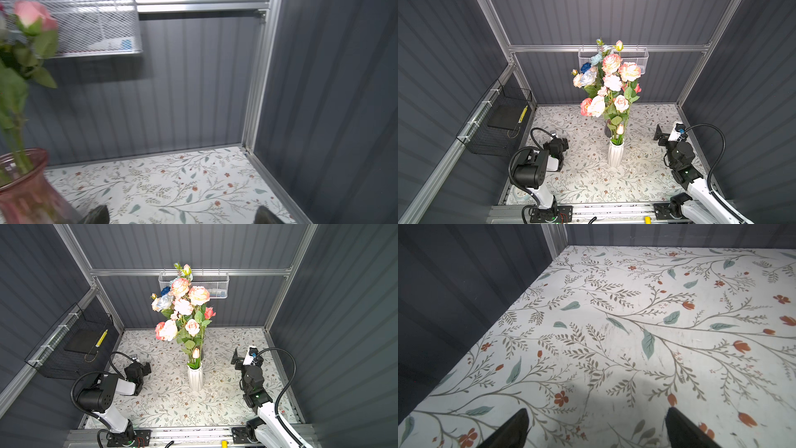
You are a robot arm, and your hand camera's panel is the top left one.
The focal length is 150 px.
Q1. What direction, left or right, puts the gripper in line with the pink rose near <32, 15>?
A1. The answer is left.

Q2. how far do I still have to push forward to be even with the pink rose near <32, 15>
A2. 10.0 inches or so.

Q3. If I want the jaws centered on the pink rose near <32, 15> vertically in the wrist view, how far up or down do I go?
A3. 5.4 inches up.

